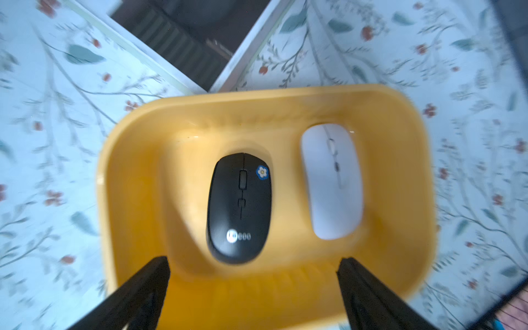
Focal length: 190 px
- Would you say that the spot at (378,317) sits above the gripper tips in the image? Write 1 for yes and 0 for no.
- 0
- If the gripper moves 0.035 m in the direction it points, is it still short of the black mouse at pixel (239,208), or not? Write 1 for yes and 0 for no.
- 1
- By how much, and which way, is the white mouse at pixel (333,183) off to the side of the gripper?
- Right 0.073 m
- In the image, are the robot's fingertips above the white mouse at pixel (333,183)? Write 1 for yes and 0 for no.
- 0
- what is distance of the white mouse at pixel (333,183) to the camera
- 0.180 m
